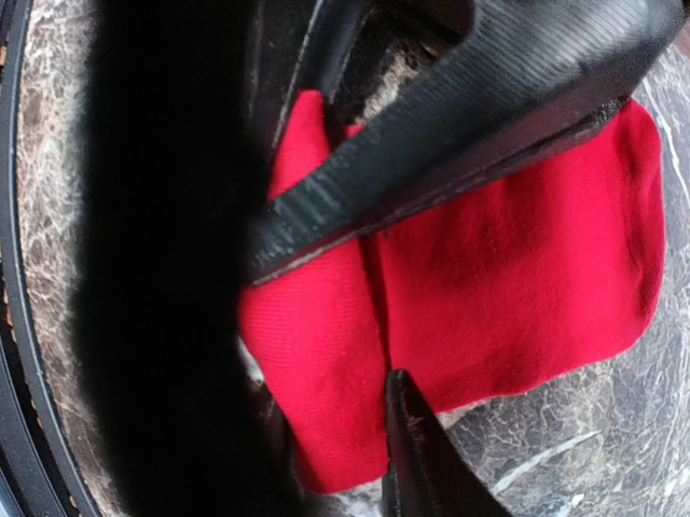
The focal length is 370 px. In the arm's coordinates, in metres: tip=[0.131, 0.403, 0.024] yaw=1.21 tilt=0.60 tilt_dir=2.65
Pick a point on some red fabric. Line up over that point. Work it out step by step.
Red fabric: at (525, 280)
Spot straight below the gripper: (339, 390)
Offset right in the image ≈ 0.051 m
Offset up in the image ≈ 0.024 m
Image right, in the arm's axes = (cos(yaw), sin(yaw)) = (cos(1.21), sin(1.21)) = (0.353, 0.936)
Image up, in the arm's axes = (-sin(yaw), cos(yaw)) = (-0.936, 0.353)
Move = offset right × image right + offset up × image up = 0.051 × (0.353, 0.936) + 0.024 × (-0.936, 0.353) = (-0.004, 0.056) m
New position = tip + move = (0.131, 0.403) + (-0.004, 0.056) = (0.127, 0.459) m
Distance to move = √((-0.004)² + 0.056²) = 0.056 m
Lined up before the move (within 0.02 m)? 0.056 ≥ 0.02, so no
